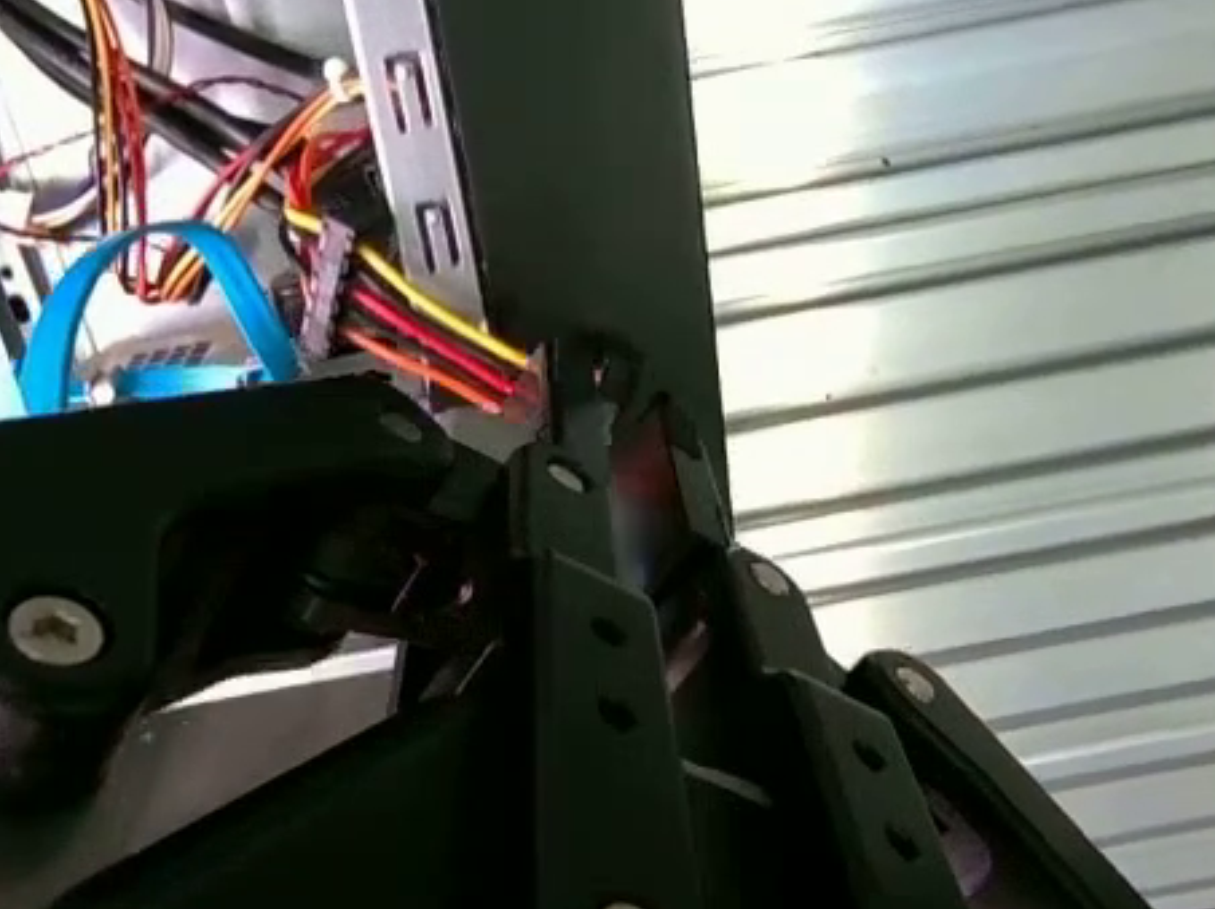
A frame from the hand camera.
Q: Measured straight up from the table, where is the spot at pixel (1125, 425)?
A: It's 0 inches up.
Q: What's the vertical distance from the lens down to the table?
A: It's 13 inches up.
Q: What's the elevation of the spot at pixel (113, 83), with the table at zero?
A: It's 3 inches up.
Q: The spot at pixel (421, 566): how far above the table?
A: It's 9 inches up.
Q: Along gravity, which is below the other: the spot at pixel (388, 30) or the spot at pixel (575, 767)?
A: It's the spot at pixel (388, 30).
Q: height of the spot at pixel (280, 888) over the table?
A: It's 11 inches up.
